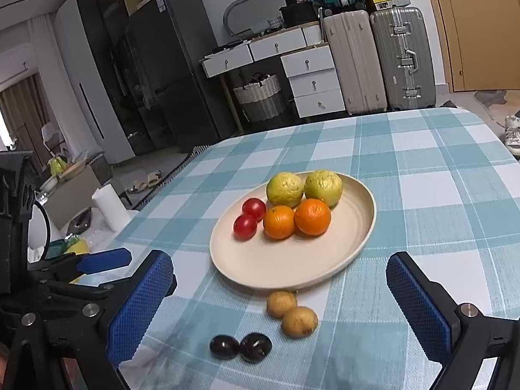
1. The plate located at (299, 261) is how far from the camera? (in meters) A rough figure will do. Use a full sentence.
Measured from the camera, the plate located at (299, 261) is 0.26 m away.
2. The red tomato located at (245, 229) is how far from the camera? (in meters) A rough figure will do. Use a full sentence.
Measured from the camera, the red tomato located at (245, 229) is 0.31 m away.
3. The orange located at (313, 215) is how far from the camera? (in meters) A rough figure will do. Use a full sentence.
Measured from the camera, the orange located at (313, 215) is 0.27 m away.
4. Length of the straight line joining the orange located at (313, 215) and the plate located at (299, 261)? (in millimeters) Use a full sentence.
The segment joining the orange located at (313, 215) and the plate located at (299, 261) has a length of 51 mm.
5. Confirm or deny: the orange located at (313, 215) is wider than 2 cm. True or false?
true
